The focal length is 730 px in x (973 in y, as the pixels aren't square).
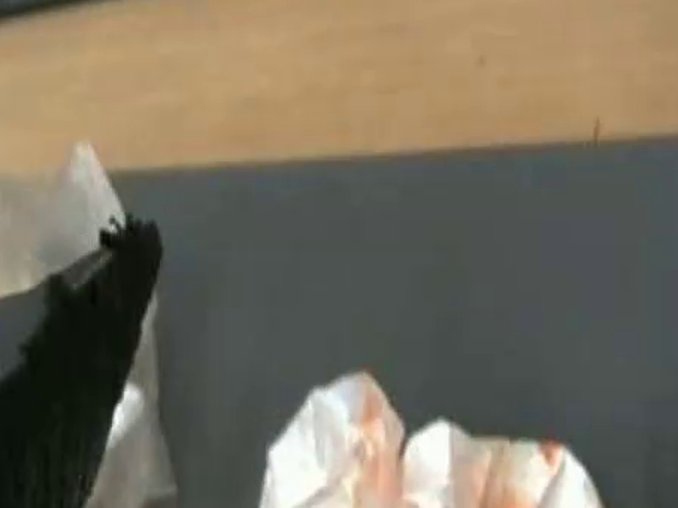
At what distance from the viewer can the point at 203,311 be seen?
0.234 metres

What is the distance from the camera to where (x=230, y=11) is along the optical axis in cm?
37.0

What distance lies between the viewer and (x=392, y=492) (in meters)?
0.156

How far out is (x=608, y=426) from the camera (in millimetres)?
181

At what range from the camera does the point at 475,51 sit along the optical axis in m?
0.296

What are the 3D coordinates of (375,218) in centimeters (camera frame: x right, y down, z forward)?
(1.2, -0.9, 24.2)

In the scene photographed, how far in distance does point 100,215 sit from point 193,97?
114mm

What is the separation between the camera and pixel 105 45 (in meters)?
0.377

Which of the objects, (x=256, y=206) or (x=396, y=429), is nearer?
(x=396, y=429)

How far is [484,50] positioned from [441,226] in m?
0.088

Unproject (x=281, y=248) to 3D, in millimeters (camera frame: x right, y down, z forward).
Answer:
(-18, -1, 242)

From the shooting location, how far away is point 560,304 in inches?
8.11

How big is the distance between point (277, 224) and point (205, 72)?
111mm

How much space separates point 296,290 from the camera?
22.8 cm

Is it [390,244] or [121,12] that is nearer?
[390,244]

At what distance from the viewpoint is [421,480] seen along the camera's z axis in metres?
0.156

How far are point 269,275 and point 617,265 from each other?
10.7 cm

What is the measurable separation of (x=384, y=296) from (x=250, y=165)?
82mm

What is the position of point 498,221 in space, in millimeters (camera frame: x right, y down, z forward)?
(51, -8, 230)

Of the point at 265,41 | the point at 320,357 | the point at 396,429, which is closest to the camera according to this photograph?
the point at 396,429

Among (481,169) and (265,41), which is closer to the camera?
(481,169)

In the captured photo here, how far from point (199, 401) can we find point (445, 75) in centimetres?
14.4

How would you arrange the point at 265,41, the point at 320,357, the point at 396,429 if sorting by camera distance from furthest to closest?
the point at 265,41 → the point at 320,357 → the point at 396,429
